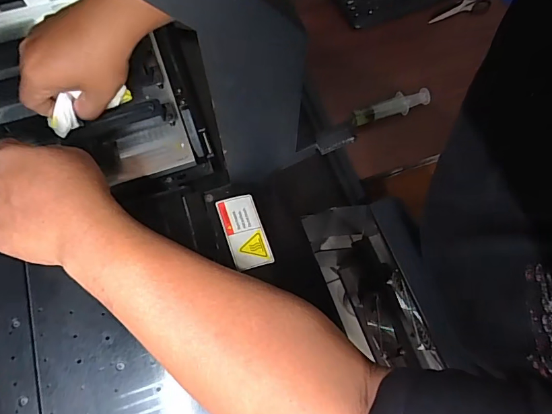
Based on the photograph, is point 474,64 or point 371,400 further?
point 474,64

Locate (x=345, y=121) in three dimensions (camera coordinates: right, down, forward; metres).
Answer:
(0.136, -0.169, 0.785)

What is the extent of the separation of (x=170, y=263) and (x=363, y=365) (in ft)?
0.477

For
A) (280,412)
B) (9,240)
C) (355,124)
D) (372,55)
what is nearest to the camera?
(280,412)

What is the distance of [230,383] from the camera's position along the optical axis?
0.242m

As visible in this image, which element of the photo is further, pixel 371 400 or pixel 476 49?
pixel 476 49

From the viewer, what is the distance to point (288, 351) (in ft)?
0.814

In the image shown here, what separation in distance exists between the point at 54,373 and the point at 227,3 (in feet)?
0.962

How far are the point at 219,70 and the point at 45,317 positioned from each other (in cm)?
24.4

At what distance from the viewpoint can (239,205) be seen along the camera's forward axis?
0.372m

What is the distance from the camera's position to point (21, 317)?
32.5cm

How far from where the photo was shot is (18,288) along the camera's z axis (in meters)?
0.336

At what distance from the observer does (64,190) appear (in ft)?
0.947

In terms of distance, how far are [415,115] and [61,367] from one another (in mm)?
729

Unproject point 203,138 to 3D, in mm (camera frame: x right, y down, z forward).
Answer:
(-80, -75, 441)

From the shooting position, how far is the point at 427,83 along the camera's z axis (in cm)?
83.1

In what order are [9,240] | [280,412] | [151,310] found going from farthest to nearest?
[9,240] > [151,310] > [280,412]

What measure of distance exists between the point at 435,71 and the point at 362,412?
0.779 m

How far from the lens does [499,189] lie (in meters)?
0.288

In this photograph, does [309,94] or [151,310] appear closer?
[151,310]

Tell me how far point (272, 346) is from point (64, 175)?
0.196 m

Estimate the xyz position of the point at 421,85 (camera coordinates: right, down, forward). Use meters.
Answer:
(0.304, -0.255, 0.834)

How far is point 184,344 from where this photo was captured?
0.834 feet
